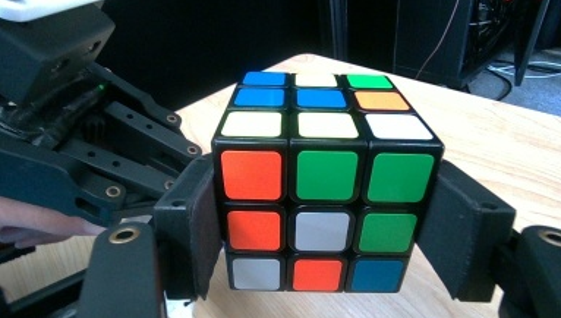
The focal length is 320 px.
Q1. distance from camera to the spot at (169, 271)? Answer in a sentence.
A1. From the lens, the spot at (169, 271) is about 6.8 centimeters away.

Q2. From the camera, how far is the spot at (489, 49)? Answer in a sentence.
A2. The camera sees the spot at (489, 49) at a depth of 162.0 centimeters.

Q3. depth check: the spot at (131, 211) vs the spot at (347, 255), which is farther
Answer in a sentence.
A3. Of the spot at (131, 211) and the spot at (347, 255), the one sitting further away is the spot at (131, 211).

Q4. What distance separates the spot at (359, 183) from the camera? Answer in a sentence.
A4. The estimated depth of the spot at (359, 183) from the camera is 8.1 centimeters.

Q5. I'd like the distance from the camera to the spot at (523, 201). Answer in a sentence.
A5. The spot at (523, 201) has a depth from the camera of 23.6 centimeters.

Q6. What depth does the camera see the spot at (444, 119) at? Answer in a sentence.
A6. The distance from the camera to the spot at (444, 119) is 33.7 centimeters.

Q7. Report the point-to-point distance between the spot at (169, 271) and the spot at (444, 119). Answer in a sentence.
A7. distance from the spot at (169, 271) to the spot at (444, 119) is roughly 34.1 centimeters

